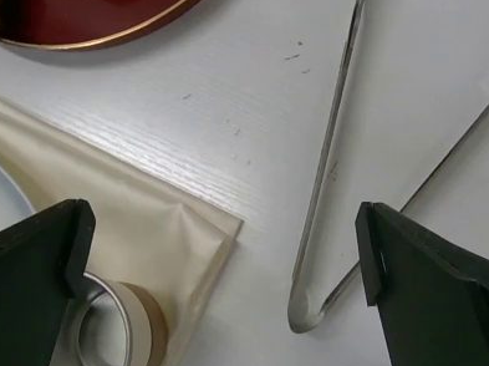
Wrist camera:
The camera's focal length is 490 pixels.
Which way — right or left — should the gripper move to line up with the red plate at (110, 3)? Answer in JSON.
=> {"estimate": "left"}
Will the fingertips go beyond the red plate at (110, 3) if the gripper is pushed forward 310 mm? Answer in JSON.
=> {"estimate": true}
